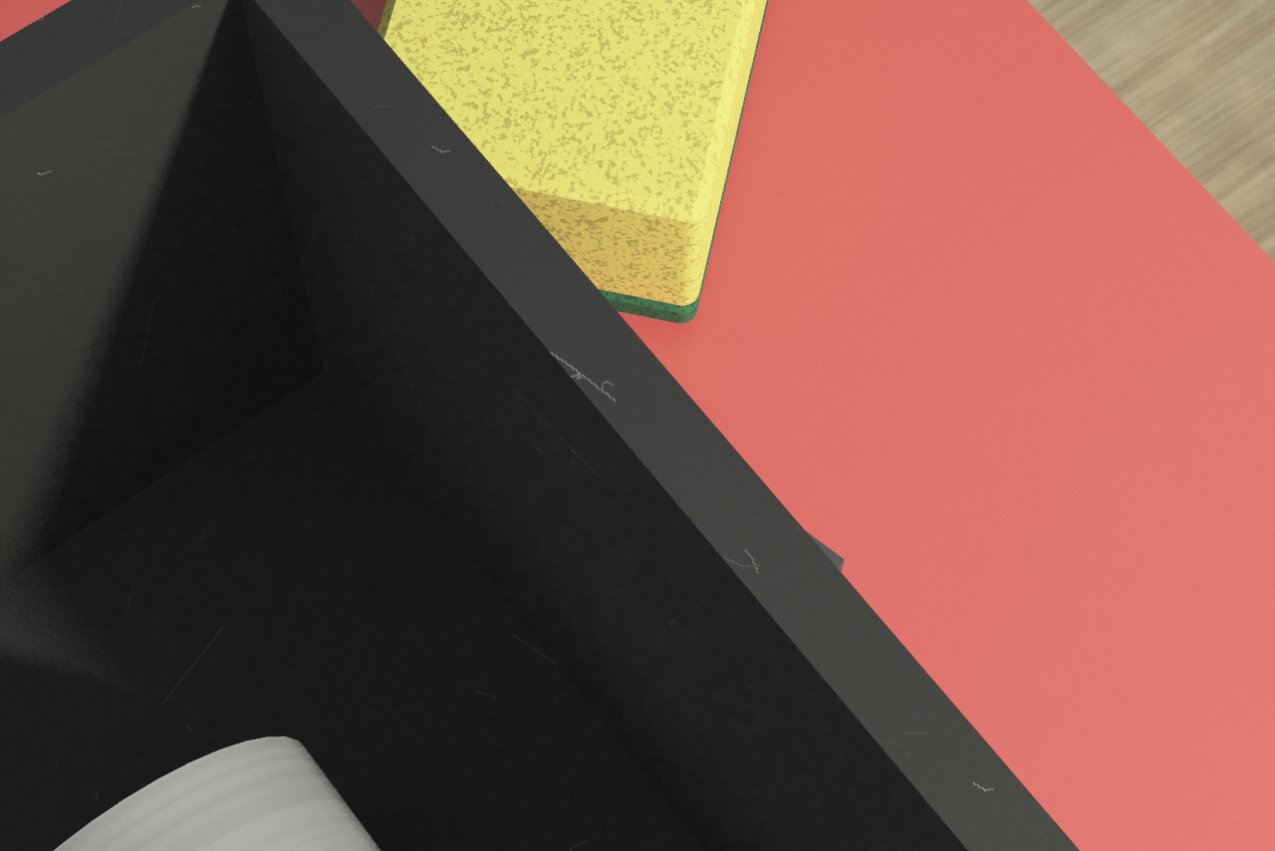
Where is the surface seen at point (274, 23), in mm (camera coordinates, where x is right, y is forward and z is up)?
(-47, 304, 52)

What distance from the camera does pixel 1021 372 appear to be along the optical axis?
1.375 feet

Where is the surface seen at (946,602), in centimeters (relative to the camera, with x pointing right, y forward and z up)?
(5.3, 40.1, -3.0)

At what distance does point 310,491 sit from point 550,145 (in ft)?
0.238

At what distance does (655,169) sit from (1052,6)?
32.93 inches

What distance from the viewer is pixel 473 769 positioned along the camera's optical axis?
38.3 cm

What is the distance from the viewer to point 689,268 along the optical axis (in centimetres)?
40.2

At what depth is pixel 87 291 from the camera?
0.342 metres

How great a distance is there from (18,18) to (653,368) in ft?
0.698

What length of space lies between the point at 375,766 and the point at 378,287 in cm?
8.7

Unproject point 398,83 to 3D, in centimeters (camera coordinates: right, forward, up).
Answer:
(-3.1, 30.0, 4.4)

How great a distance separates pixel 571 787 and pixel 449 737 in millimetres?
22

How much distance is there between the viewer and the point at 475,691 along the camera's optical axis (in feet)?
1.276

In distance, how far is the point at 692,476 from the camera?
27.8 centimetres

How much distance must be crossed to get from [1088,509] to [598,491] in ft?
0.439

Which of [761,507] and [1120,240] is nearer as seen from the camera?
[761,507]

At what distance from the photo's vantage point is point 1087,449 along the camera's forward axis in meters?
0.413

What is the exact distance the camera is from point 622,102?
0.394 m

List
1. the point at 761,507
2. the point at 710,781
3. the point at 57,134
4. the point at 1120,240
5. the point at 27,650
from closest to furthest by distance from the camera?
the point at 761,507
the point at 57,134
the point at 710,781
the point at 27,650
the point at 1120,240

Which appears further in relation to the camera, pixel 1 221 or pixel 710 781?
pixel 710 781

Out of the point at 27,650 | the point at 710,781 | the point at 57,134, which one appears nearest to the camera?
the point at 57,134

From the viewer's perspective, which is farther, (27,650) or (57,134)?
(27,650)

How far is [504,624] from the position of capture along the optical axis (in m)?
0.394
